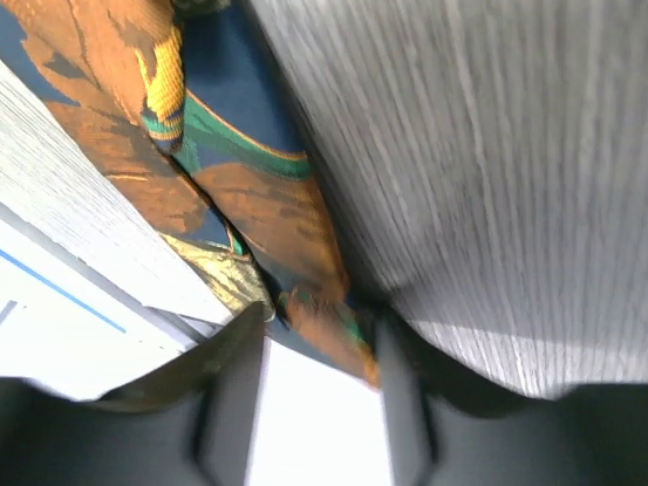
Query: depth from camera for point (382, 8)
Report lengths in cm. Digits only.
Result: 6.6
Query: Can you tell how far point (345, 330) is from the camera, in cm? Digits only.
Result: 14.4
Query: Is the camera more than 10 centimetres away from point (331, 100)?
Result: nope
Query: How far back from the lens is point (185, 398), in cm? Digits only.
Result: 6.6
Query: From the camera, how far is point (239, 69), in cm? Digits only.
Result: 8.0
